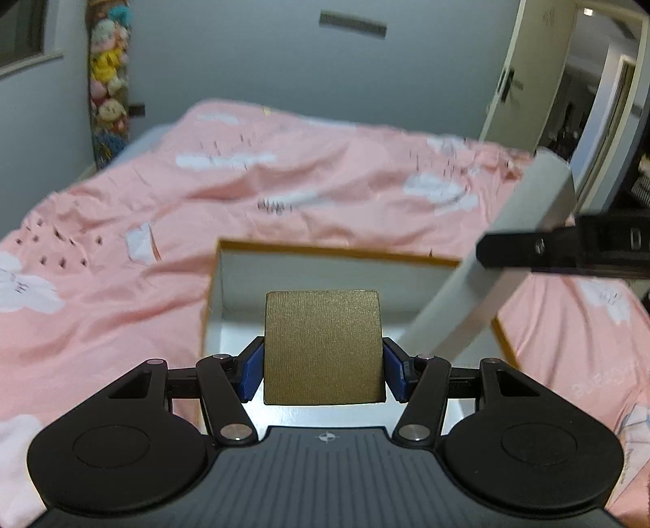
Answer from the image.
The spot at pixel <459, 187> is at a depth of 72.6 cm.
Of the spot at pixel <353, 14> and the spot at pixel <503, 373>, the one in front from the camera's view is the spot at pixel <503, 373>.
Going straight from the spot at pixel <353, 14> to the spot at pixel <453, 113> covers 90.7 cm.
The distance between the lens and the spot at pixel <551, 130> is 305.0 cm.
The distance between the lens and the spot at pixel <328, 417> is 27.8 cm.
